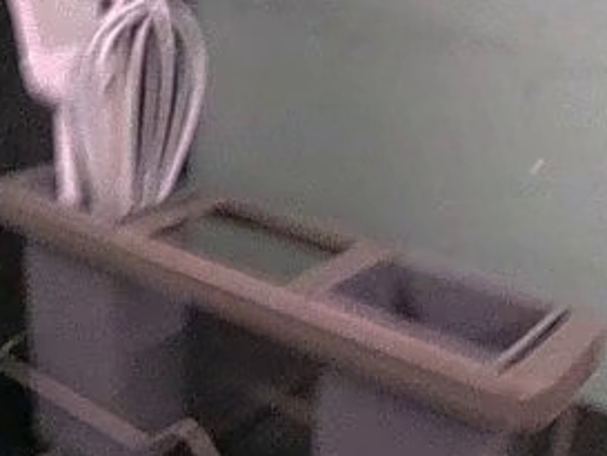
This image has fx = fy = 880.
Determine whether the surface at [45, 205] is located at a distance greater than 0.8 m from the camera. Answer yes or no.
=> no
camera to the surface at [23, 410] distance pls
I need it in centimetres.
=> 48.0 cm
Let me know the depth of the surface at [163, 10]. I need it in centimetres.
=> 31.6 cm
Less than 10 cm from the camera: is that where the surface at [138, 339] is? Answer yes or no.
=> no
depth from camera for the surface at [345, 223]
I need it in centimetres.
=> 94.4 cm
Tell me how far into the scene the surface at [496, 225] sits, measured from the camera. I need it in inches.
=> 33.5 in
